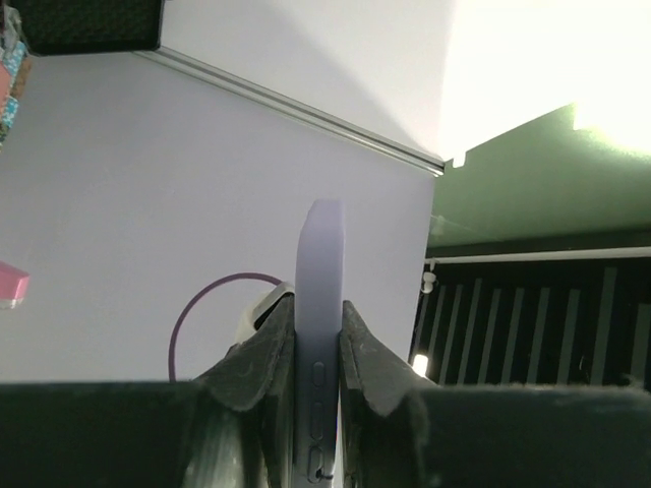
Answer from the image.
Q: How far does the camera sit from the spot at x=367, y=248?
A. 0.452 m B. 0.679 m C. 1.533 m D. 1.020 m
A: D. 1.020 m
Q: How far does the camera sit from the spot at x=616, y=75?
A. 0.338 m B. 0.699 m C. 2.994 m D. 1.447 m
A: B. 0.699 m
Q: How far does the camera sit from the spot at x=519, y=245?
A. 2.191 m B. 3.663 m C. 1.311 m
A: A. 2.191 m
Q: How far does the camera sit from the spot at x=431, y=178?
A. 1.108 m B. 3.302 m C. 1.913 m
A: A. 1.108 m
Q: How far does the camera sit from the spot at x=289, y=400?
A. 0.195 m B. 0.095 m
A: B. 0.095 m
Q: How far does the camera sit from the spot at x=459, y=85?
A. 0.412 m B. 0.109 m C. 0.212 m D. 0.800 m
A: D. 0.800 m
